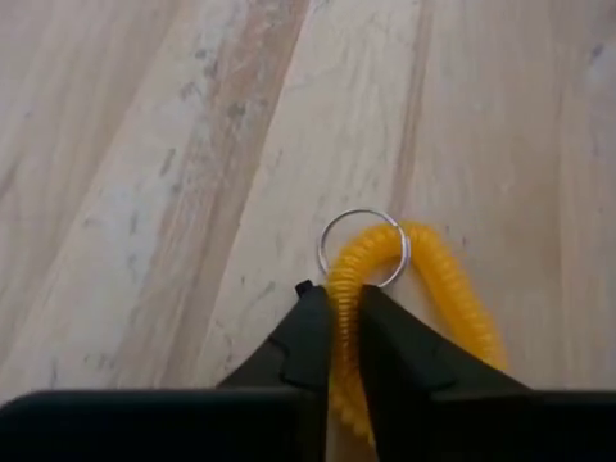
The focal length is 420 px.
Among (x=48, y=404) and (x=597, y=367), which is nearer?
(x=48, y=404)

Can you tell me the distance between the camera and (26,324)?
0.079 metres

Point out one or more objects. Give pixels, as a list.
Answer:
- orange coil (442, 298)

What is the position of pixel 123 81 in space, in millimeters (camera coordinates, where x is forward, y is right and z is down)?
(97, -44, -36)

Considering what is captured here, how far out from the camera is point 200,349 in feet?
0.265

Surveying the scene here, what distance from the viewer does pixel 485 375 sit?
0.062 m

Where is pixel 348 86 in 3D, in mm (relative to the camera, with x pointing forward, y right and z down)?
(103, 10, -36)

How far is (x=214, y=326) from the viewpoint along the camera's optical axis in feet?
0.270

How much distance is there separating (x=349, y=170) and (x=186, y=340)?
51 millimetres

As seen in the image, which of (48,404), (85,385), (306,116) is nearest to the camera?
(48,404)

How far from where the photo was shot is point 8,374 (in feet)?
0.250

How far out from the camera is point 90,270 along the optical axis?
8.3cm

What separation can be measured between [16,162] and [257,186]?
5.3 cm

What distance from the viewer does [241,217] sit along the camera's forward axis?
90 millimetres

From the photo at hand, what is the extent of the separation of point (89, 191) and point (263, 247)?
0.040 m

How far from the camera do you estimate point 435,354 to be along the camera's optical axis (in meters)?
0.068

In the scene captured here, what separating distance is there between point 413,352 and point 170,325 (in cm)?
4.7

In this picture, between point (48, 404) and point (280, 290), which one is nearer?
point (48, 404)
